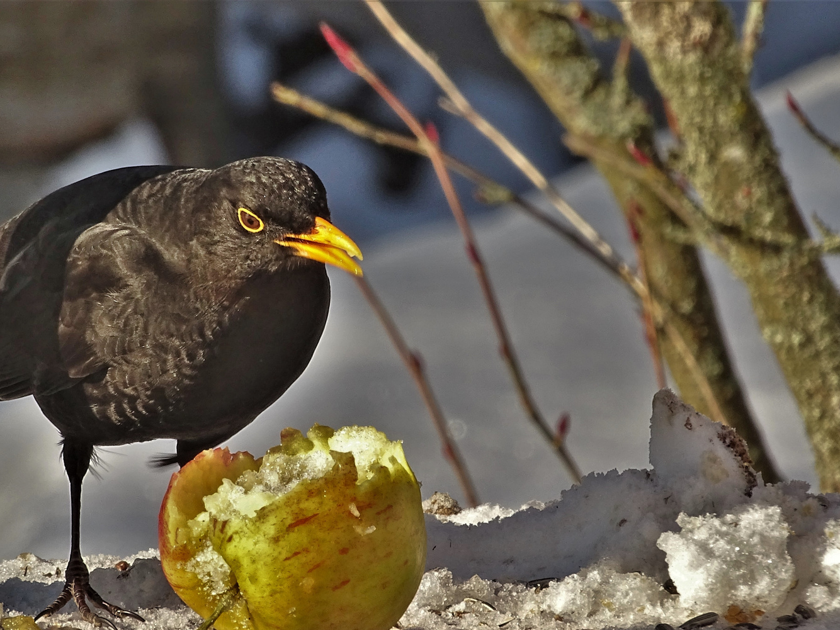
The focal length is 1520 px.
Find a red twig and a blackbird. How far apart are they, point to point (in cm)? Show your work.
Red twig: at (469, 243), depth ≈ 53.3 cm
Blackbird: at (138, 307), depth ≈ 47.0 cm
Gap across the image ≈ 11.3 cm
Depth gap = 53.3 − 47.0 = 6.3 cm
Straight-line distance = √(gap across the image² + depth gap²) = √(11.3² + 6.3²) = 12.9 cm
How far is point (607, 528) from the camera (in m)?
0.463
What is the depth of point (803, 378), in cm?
60.1
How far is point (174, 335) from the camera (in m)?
0.461
